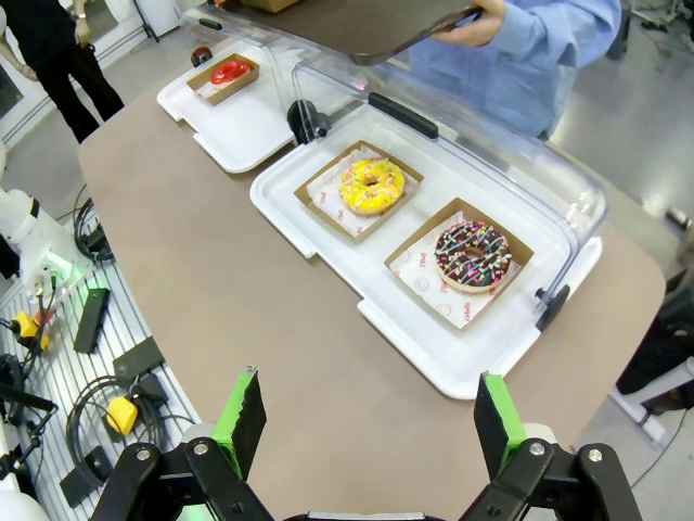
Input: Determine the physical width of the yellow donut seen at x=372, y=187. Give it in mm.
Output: I'd put it at 90 millimetres.
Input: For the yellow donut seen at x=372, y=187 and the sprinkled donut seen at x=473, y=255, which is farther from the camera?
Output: The yellow donut, I'd say.
